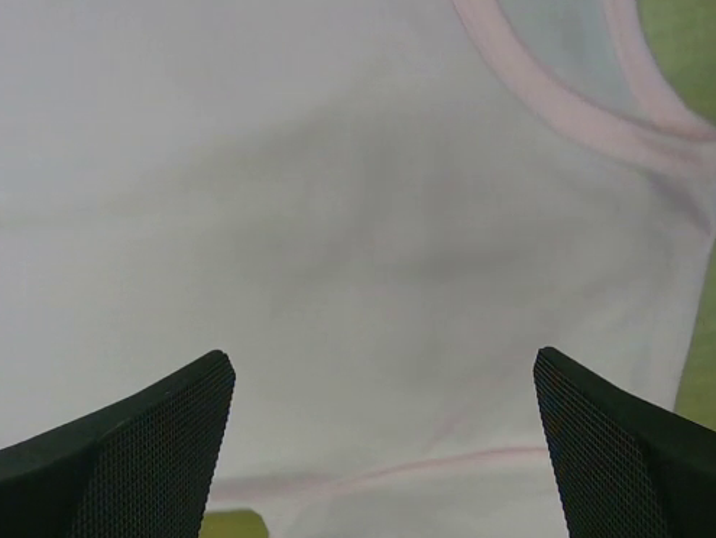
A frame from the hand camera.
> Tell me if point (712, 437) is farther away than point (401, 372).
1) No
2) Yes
1)
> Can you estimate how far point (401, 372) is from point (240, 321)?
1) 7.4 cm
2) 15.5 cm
1)
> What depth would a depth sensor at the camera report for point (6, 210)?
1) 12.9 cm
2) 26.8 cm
2)
